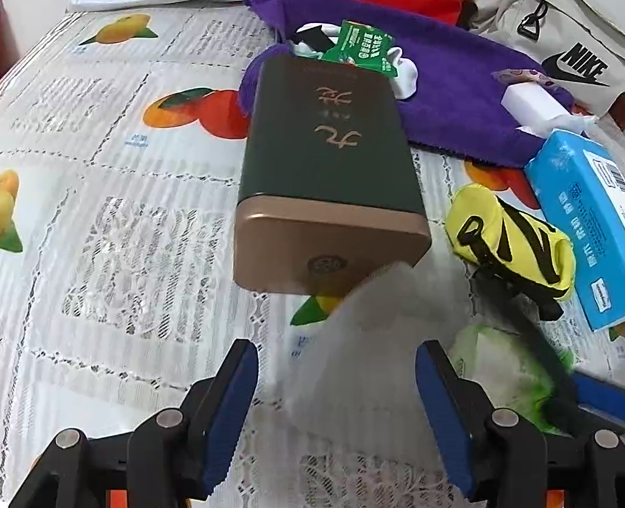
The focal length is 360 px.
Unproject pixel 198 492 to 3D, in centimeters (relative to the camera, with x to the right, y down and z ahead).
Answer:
(-2.6, 5.2, 6.4)

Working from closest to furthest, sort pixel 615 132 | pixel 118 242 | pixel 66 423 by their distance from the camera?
pixel 66 423
pixel 118 242
pixel 615 132

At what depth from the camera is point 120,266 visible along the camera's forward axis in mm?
167

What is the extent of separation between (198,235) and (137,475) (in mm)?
143

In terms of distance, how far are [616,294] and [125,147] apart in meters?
0.35

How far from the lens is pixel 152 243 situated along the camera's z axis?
178 mm

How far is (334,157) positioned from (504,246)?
4.75 inches

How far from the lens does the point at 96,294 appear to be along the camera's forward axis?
0.16 m

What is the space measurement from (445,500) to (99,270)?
20.7 centimetres

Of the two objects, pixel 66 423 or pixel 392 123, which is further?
pixel 392 123

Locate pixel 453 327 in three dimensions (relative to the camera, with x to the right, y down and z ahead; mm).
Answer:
(78, 41, 189)

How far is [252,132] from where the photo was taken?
0.15 meters

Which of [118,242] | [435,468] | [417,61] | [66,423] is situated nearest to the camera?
[66,423]

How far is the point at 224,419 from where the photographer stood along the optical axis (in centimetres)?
8.4

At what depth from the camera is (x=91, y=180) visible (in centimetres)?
18.9

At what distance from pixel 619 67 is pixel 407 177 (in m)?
0.55

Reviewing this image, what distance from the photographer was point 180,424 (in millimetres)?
75

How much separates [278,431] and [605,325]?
23.3 cm

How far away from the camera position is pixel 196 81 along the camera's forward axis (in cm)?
25.2

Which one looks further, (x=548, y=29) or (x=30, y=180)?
(x=548, y=29)

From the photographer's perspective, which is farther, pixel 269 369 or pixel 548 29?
pixel 548 29

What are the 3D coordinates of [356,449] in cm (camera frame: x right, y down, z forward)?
(1.9, 8.8, 14.6)

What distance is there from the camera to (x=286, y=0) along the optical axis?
0.30 m
